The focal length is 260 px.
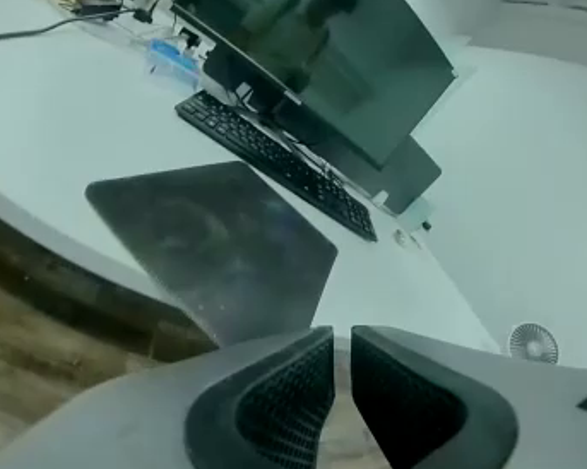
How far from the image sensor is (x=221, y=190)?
301mm

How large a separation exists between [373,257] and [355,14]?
0.51m

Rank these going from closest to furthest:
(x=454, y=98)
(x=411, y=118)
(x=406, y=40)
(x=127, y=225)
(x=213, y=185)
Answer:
(x=127, y=225), (x=213, y=185), (x=406, y=40), (x=411, y=118), (x=454, y=98)

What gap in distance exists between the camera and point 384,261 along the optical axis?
0.50m

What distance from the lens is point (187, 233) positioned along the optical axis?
0.22 meters

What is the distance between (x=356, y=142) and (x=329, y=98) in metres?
0.13

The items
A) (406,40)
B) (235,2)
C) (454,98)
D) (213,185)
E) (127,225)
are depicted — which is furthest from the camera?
(454,98)

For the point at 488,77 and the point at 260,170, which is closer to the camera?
the point at 260,170

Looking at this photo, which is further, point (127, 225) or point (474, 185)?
point (474, 185)

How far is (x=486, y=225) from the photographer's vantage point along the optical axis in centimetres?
130.3

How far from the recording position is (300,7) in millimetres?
398

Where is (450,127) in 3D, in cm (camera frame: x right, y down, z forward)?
(132.8, -90.0, 180.9)

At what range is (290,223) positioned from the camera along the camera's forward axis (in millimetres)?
356

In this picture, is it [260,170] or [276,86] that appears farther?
[276,86]

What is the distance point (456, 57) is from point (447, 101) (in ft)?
1.48

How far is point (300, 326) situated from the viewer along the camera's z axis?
22.8cm

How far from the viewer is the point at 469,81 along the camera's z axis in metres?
1.80

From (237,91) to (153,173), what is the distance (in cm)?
45.1

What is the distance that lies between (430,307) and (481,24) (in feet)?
12.52

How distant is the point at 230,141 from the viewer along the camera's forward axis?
0.38m

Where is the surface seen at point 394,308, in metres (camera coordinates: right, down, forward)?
(0.154, 0.120, 0.380)

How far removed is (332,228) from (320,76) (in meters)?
0.33

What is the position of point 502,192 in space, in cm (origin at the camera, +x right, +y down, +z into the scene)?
(129.5, -23.2, 127.3)
